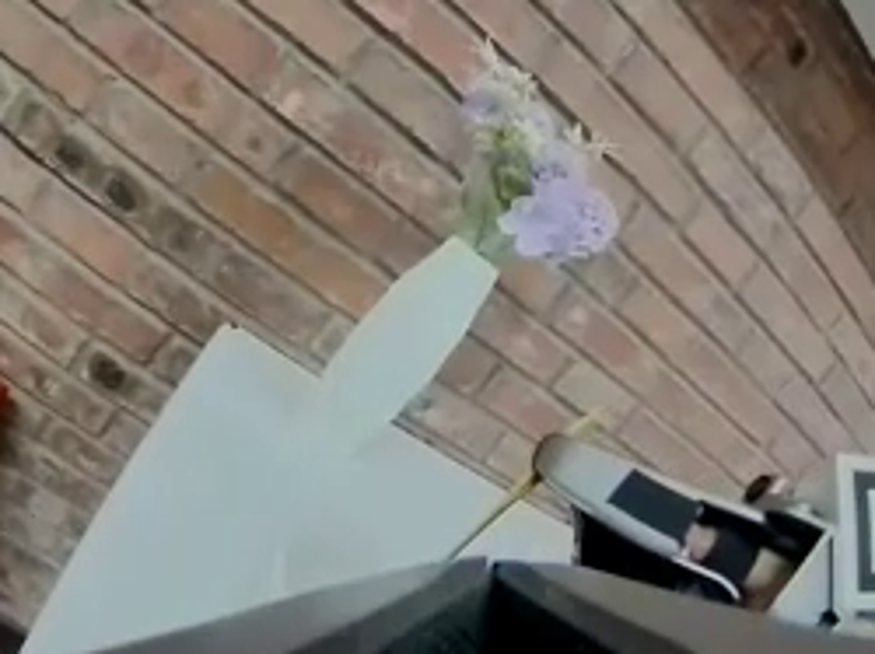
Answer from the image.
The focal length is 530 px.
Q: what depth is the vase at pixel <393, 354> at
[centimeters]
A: 41.4
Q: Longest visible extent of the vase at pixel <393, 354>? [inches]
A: 8.0
